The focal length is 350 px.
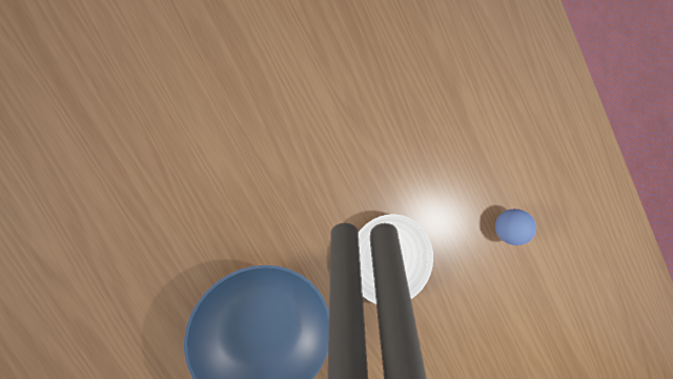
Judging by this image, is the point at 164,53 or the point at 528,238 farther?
the point at 528,238

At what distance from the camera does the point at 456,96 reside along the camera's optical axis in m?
0.450

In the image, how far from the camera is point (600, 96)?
158.3cm

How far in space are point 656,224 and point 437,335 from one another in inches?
73.56

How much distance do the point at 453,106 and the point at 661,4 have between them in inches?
79.52

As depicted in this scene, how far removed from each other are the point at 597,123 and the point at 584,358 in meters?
0.341

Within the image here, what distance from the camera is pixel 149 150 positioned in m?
0.360

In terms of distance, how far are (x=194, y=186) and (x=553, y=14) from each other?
527 mm

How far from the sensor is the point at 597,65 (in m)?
1.577

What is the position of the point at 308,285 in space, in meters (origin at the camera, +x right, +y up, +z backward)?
(-0.030, -0.102, -0.371)

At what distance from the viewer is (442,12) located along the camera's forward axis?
0.444m

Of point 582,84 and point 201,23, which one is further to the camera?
point 582,84

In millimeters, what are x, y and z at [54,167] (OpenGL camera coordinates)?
(-273, 21, -338)

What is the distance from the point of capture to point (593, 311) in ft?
1.677

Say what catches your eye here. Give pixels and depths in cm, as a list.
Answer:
- ball [515, 226]: 42.6 cm
- bowl [411, 252]: 43.0 cm

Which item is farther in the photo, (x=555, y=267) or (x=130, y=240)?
(x=555, y=267)

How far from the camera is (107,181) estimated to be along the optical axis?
35.0cm

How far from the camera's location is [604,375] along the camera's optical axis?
517mm
